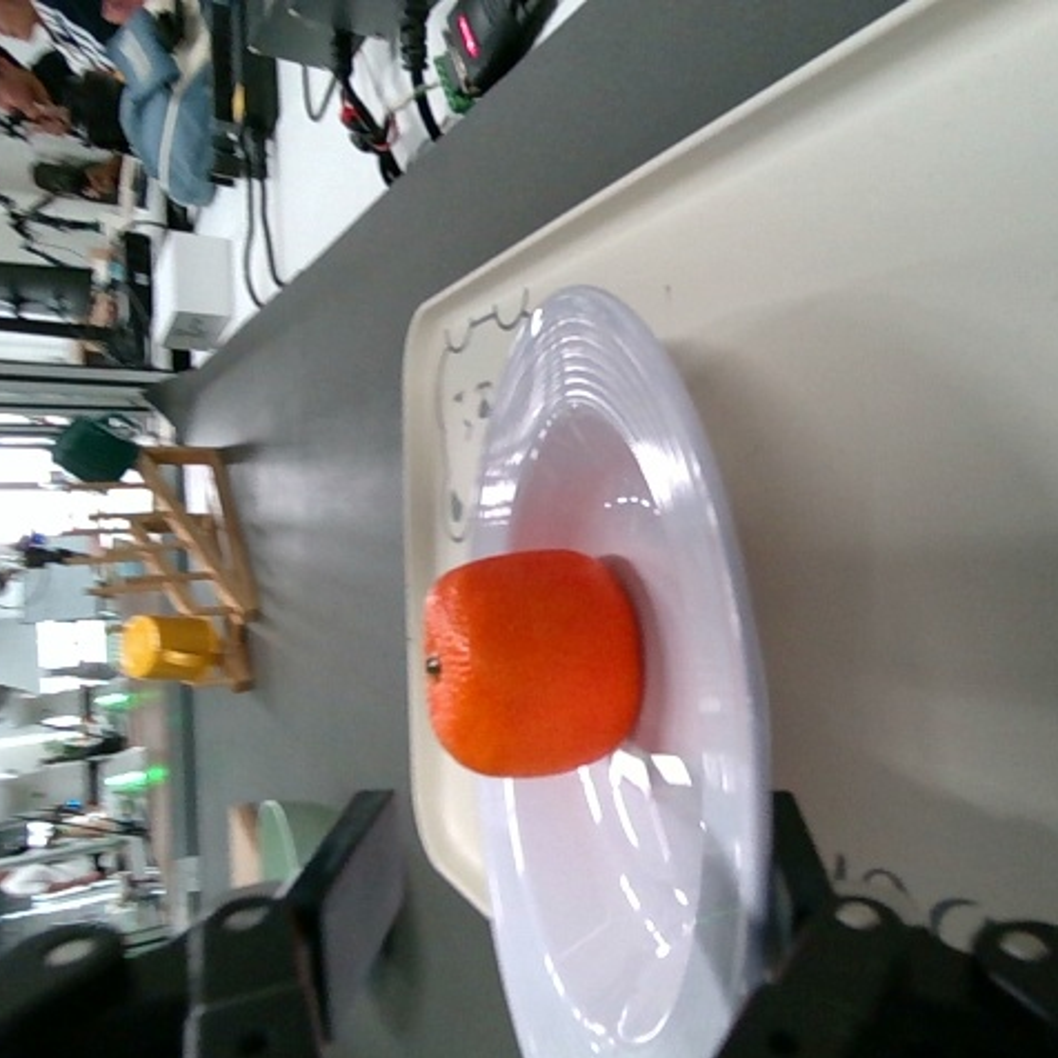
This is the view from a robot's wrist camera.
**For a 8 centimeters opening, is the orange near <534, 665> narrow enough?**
yes

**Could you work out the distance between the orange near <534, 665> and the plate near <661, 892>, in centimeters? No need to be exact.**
7 centimeters

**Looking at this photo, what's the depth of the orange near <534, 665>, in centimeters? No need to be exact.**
22 centimeters

